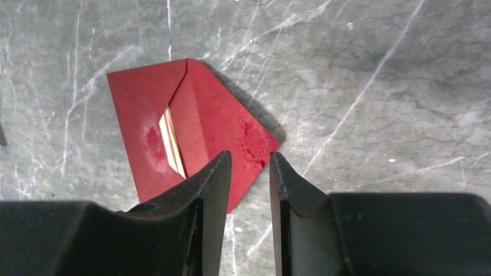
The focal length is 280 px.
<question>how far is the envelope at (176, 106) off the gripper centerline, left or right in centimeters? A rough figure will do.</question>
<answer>8 cm to the left</answer>
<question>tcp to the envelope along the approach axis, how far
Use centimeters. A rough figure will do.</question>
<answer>11 cm</answer>
